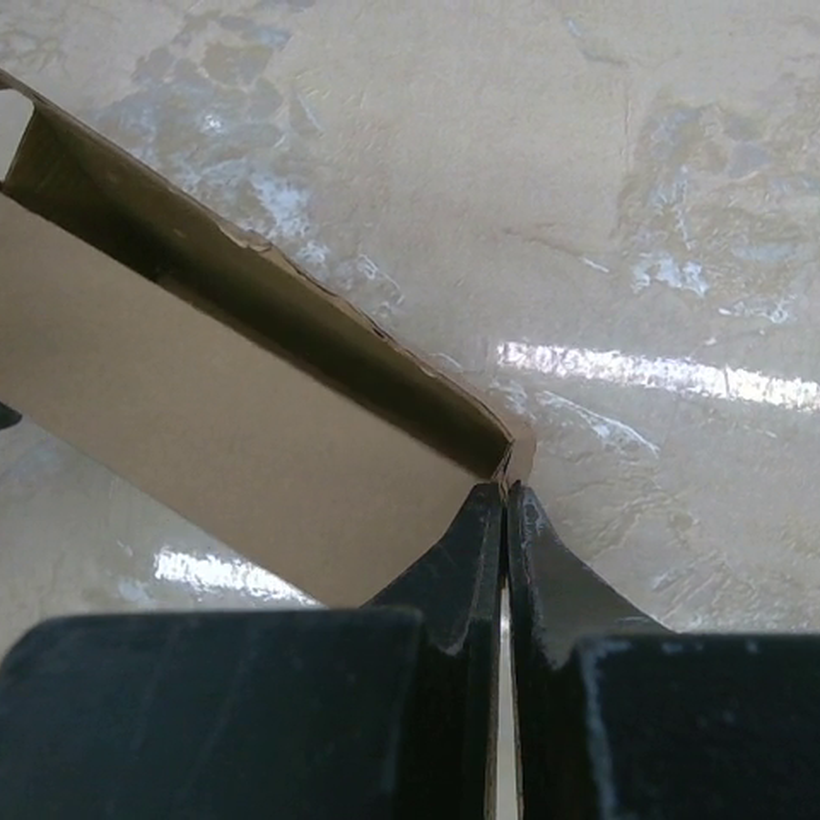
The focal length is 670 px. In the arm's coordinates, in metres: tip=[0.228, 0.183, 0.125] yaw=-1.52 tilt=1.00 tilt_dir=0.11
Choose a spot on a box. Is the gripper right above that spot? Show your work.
Box: at (118, 315)
Going straight down, the gripper lands at: (536, 501)
Offset right in the picture: about -0.105 m
Offset up in the picture: about 0.049 m
Picture right, in the arm's axes = (cos(yaw), sin(yaw)) = (cos(-1.52), sin(-1.52)) = (0.051, -0.999)
Picture up, in the arm's axes = (-sin(yaw), cos(yaw)) = (0.999, 0.051)
Move = offset right * picture right + offset up * picture up = -0.105 * (0.051, -0.999) + 0.049 * (0.999, 0.051) = (0.044, 0.107) m
Target = tip + move = (0.228, 0.183) + (0.044, 0.107) = (0.272, 0.290) m
Length of the move = sqrt(0.044^2 + 0.107^2) = 0.116 m
Lined up (within 0.02 m)? 0.116 >= 0.02, so no
